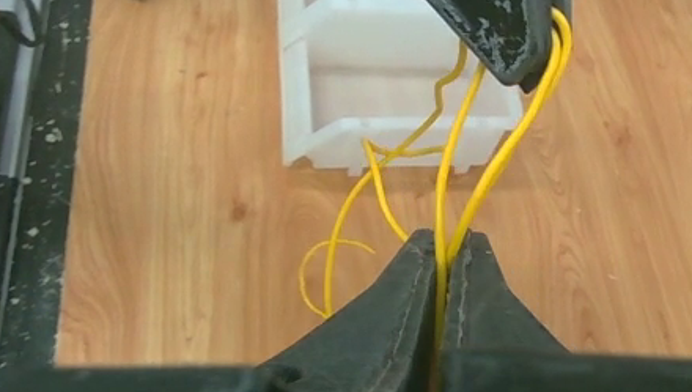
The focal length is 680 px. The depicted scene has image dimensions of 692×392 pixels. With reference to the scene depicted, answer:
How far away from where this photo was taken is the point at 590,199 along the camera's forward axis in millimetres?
568

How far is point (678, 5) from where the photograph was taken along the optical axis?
0.697 metres

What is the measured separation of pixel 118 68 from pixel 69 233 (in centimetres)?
14.7

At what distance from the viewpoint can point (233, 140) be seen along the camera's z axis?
0.562 meters

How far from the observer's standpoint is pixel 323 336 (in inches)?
3.64

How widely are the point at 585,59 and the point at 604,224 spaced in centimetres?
18.6

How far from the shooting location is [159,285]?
502 mm

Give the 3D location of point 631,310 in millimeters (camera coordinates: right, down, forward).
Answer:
(232, 94, 521)

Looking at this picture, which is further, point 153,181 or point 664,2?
point 664,2

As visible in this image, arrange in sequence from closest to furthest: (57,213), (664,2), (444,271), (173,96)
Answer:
(444,271)
(57,213)
(173,96)
(664,2)

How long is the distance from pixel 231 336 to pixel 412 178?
18.7 centimetres

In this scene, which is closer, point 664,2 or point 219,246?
point 219,246

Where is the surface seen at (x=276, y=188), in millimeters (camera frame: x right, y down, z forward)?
(-52, -7, 547)

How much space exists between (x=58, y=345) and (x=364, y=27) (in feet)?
1.035

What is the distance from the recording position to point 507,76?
0.130 m

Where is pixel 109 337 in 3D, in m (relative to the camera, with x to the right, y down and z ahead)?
(-0.153, 0.093, 0.484)

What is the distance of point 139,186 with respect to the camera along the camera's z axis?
53.7 cm

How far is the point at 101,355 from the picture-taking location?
0.479m

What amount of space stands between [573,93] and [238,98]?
30.8 centimetres

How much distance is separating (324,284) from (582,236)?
0.719 ft

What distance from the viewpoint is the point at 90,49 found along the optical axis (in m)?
0.590

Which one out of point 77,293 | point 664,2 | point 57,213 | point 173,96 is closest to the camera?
point 77,293

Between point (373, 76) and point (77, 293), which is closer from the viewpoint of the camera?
point (77, 293)
